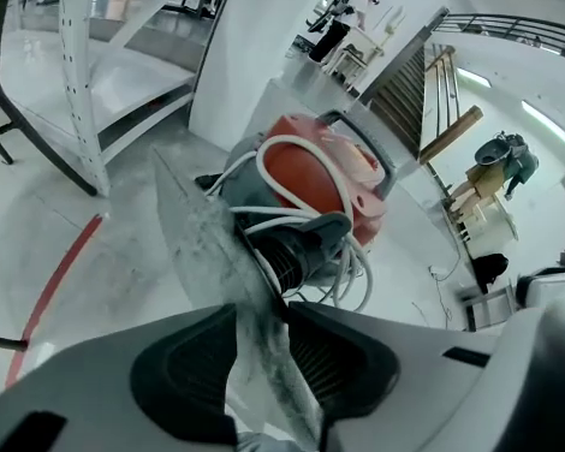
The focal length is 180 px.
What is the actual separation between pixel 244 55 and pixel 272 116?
11.76 inches

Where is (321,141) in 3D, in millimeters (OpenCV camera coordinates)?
(45, -93, 190)

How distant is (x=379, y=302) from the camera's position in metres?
0.811

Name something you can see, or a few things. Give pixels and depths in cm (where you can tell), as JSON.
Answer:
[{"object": "white rack", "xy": [102, 58]}, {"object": "red vacuum cleaner", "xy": [311, 172], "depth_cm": 16.1}]

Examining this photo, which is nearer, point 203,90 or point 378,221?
point 378,221

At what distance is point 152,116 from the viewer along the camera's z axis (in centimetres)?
42.4

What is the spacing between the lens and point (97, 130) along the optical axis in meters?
0.265

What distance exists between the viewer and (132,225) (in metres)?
0.373

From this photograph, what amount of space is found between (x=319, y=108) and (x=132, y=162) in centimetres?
77.2

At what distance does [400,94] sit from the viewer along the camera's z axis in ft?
8.078

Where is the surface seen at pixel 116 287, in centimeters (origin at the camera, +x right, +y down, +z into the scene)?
(-36.4, 14.4, 29.7)

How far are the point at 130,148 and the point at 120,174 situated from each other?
0.122 m

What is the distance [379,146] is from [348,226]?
0.437ft

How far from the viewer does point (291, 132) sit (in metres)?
0.170

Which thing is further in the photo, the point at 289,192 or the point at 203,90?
the point at 203,90

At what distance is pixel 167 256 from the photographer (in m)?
0.395

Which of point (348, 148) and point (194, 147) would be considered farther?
point (194, 147)

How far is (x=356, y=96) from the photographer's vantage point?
2.157m
